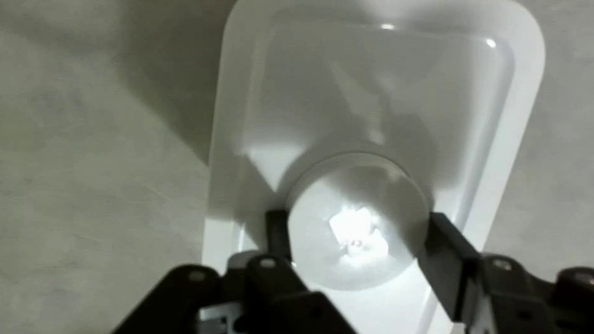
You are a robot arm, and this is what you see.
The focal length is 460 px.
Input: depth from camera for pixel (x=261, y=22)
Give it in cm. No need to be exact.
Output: About 15 centimetres.
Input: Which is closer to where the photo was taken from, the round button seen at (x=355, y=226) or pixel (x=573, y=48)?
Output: The round button seen at (x=355, y=226).
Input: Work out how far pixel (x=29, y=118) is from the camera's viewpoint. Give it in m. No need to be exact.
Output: About 0.31 metres.
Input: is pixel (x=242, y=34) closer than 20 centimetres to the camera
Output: Yes.
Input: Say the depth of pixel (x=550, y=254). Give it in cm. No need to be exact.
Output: About 39 centimetres.
